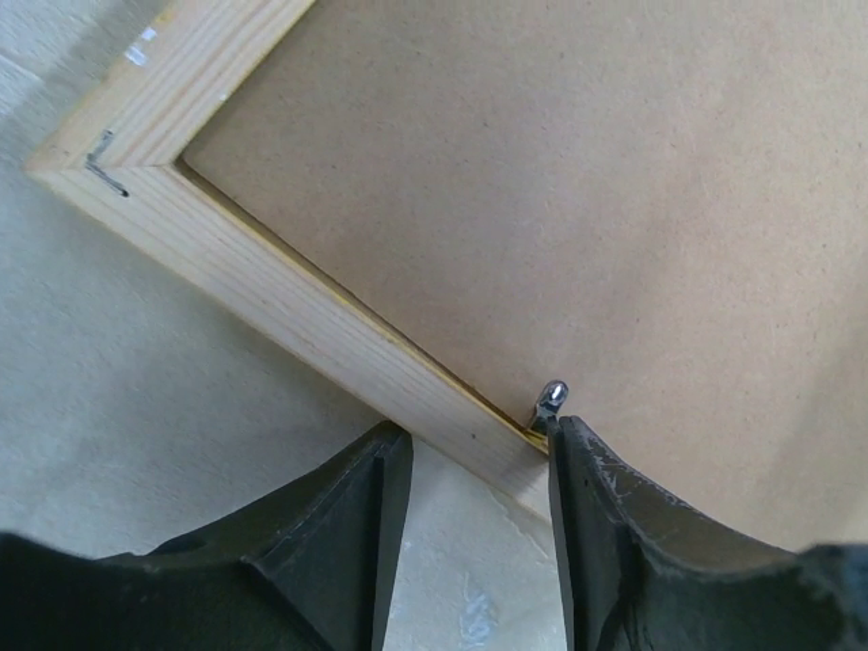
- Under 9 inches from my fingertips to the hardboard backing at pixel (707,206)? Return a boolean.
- true
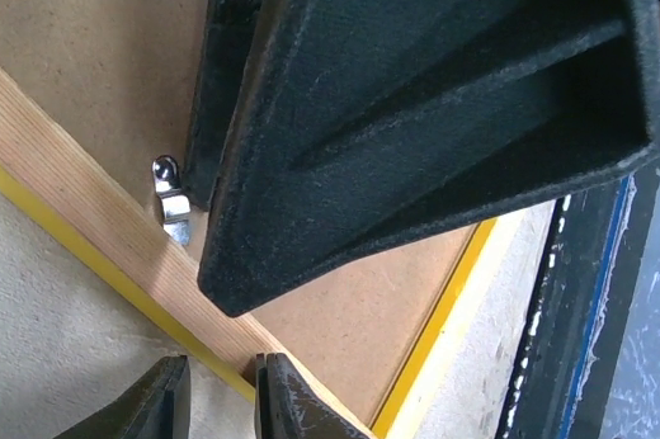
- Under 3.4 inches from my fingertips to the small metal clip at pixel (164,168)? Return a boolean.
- true
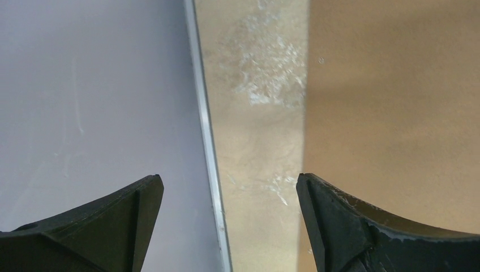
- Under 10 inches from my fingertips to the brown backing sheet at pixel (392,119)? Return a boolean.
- true
